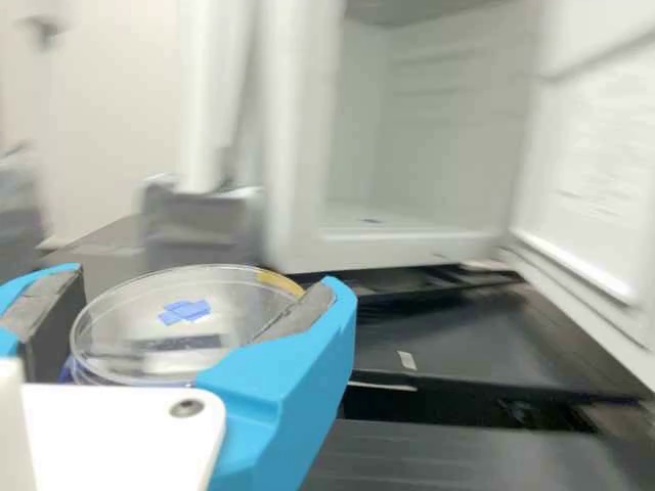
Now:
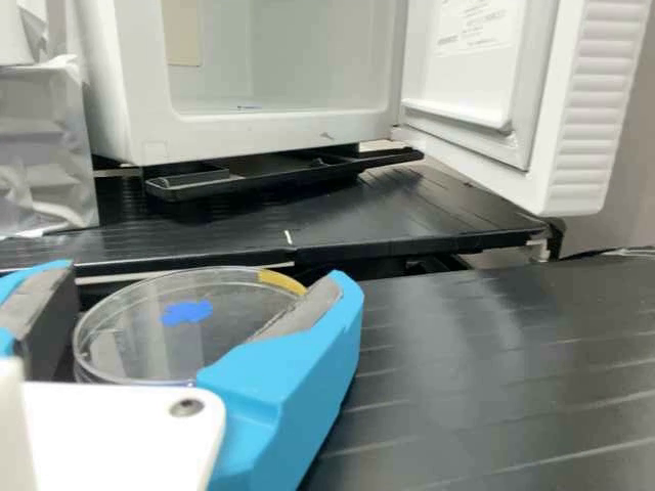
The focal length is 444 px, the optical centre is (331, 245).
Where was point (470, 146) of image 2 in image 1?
[589, 303]
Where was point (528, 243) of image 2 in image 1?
[644, 406]
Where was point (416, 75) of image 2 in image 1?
[531, 211]
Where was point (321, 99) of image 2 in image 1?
[433, 213]
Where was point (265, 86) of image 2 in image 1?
[380, 192]
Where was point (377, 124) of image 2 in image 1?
[485, 246]
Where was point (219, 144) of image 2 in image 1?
[348, 259]
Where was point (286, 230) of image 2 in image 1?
[399, 351]
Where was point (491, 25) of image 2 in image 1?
[620, 202]
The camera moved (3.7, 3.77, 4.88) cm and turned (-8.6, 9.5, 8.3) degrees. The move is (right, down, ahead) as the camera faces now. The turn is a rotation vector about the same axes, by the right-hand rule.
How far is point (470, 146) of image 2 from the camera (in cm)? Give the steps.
Same point in image 1: (589, 303)
Lens distortion: small
Without the rotation = (589, 303) rotated by (8.6, -9.5, -8.3) degrees = (499, 205)
Disparity in y = 205 − 146 = 59 px
Pixels from centre = 205 − 245 = -40 px
Depth = (focal length × move down − pixels from centre × move ahead) ÷ disparity = (444 × 3.77 − (-40) × 4.88) ÷ 59 = (1673.88 − (-195.2)) ÷ 59 = 1869.08 ÷ 59 = 31.7 cm
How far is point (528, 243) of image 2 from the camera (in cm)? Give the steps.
Same point in image 1: (644, 406)
Lens distortion: small
Without the rotation = (644, 406) rotated by (8.6, -9.5, -8.3) degrees = (549, 287)
Disparity in y = 287 − 243 = 44 px
Pixels from centre = 287 − 245 = 42 px
Depth = (focal length × move down − pixels from centre × move ahead) ÷ disparity = (444 × 3.77 − 42 × 4.88) ÷ 44 = (1673.88 − 204.96) ÷ 44 = 1468.92 ÷ 44 = 33.4 cm
